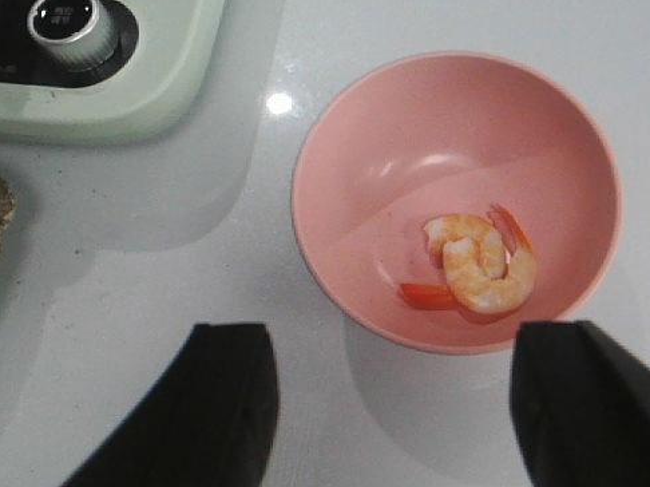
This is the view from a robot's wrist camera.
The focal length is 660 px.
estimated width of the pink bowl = 13.3cm
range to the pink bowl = 30.7cm
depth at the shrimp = 29.8cm
